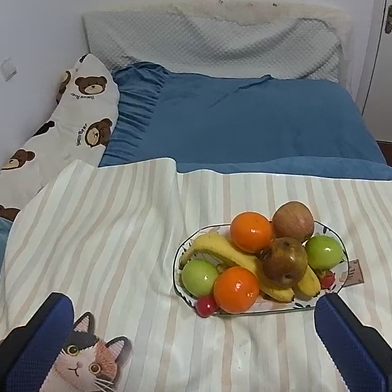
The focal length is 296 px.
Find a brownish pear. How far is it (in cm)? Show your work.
Position in the image: (285, 260)
Edges: (267, 280), (301, 245)
Span in pixels = √((301 − 267)² + (280 − 245)²) = 49 px
True span ≈ 6.5 cm
Depth = focal length × true span / span in pixels = 296 × 6.5 / 49 = 39.3 cm
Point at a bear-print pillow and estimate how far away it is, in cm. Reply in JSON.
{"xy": [75, 113], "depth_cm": 120.2}
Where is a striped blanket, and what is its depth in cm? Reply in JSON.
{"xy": [143, 257], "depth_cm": 45.7}
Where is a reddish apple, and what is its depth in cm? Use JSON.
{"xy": [293, 220], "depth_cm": 41.3}
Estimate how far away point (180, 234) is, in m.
0.49
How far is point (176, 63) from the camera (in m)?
1.56
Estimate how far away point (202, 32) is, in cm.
141.6
